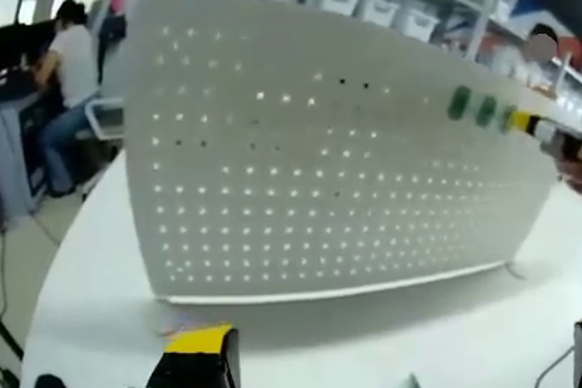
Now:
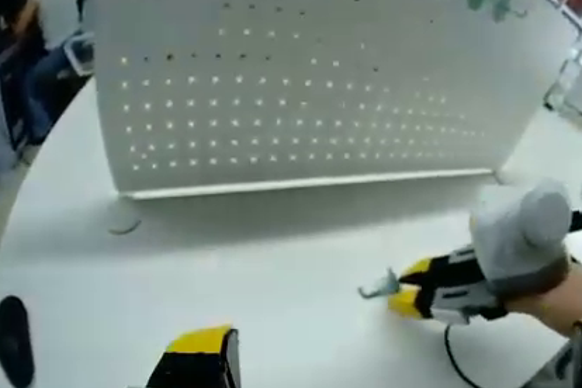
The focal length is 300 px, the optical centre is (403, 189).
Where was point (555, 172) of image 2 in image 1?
[567, 251]
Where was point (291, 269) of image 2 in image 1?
[324, 375]
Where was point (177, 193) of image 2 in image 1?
[213, 301]
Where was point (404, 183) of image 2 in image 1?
[422, 287]
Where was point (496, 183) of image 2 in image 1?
[510, 275]
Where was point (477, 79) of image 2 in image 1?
[487, 188]
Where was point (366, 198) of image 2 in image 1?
[388, 306]
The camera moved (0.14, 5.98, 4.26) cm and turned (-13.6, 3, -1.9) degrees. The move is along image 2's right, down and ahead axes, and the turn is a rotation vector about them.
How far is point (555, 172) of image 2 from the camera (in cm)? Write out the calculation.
Same point in image 1: (567, 251)
Lens distortion: too large to triangulate
Estimated depth ≈ 83.8 cm
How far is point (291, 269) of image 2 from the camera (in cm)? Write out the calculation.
Same point in image 1: (324, 375)
Lens distortion: too large to triangulate
Estimated depth ≈ 29.9 cm
